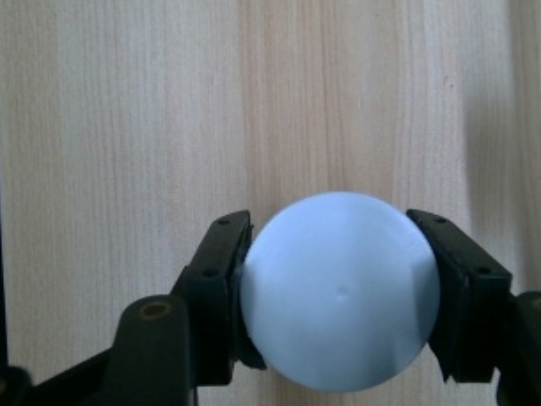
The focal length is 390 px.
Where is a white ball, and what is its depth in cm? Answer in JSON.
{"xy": [341, 279], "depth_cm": 7.7}
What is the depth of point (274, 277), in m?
0.078
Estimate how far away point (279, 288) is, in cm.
7.7
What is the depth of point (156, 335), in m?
0.062
